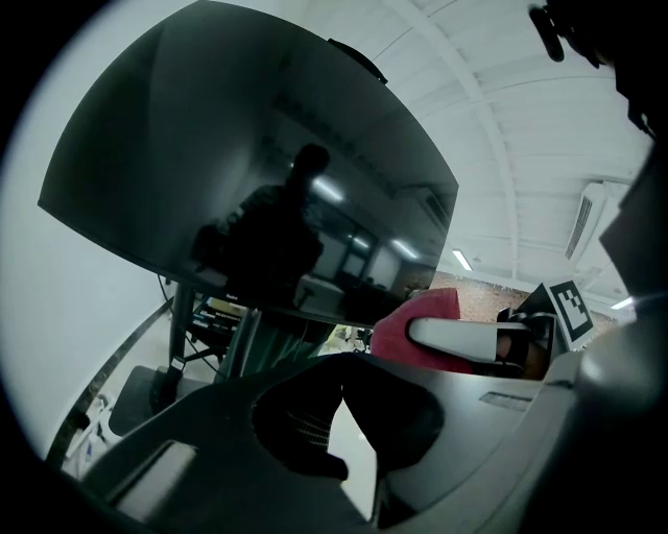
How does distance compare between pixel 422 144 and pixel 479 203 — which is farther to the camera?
pixel 479 203

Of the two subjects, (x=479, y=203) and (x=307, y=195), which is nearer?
(x=307, y=195)

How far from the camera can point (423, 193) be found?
1.479ft

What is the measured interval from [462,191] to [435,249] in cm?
214.0

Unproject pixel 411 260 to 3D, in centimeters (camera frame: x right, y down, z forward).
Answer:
(24.0, -2.6, 48.5)

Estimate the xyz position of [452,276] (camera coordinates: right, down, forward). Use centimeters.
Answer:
(331.0, 25.5, 398.0)

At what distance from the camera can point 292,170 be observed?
0.27m

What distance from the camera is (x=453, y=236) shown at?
3002 millimetres

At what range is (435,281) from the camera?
4323 millimetres

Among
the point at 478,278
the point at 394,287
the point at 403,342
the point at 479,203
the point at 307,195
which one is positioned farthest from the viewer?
the point at 478,278

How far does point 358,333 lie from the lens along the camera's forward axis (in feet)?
7.38

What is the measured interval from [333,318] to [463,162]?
2227 millimetres

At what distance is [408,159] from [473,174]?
6.426 feet

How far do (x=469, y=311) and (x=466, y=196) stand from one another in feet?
9.87

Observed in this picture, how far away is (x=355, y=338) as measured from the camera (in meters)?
2.31

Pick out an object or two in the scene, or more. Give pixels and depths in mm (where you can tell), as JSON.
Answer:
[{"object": "screen", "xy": [240, 187]}, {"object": "cloth", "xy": [391, 337], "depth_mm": 130}]

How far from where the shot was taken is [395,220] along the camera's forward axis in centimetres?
41.7

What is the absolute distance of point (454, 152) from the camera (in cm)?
129.7
